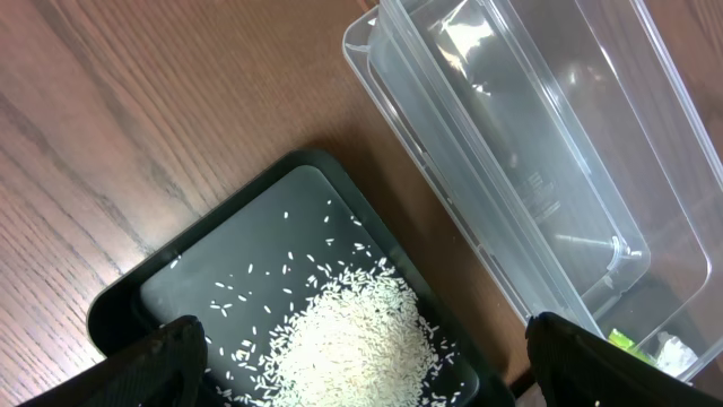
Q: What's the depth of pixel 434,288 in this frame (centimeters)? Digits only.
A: 30.6
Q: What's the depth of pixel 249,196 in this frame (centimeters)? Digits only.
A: 26.7
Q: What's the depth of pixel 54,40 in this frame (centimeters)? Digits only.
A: 24.1
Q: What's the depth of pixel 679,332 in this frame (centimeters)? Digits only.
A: 36.1
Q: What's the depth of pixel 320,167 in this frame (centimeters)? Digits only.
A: 27.8
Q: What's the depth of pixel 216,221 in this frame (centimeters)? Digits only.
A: 26.4
